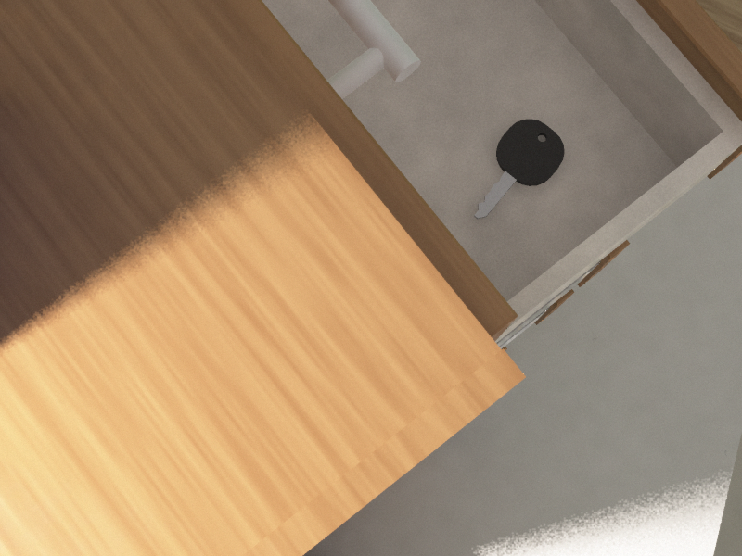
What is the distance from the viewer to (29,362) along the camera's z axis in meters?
0.330

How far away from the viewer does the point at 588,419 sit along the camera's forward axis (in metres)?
0.796

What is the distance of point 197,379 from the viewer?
12.95 inches

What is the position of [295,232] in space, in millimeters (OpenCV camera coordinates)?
(-21, -13, 336)

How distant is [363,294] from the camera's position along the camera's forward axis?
0.333m

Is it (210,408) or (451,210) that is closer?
(210,408)

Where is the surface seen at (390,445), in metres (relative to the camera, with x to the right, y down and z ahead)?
(0.005, 0.045, 0.326)

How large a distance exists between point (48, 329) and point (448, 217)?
23.1 cm

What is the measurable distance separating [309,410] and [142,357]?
0.158 ft

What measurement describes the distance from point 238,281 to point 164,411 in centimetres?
4.1

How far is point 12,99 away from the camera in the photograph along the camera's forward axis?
34.2 cm

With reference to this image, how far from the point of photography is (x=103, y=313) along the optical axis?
13.07 inches

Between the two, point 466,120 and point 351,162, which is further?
point 466,120

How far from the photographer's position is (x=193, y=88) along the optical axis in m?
0.343

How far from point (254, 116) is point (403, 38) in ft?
0.687

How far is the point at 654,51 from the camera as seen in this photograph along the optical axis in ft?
1.540

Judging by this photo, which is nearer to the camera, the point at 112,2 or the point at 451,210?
the point at 112,2

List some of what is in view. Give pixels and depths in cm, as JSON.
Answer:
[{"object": "key", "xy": [523, 159], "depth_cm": 52.3}]
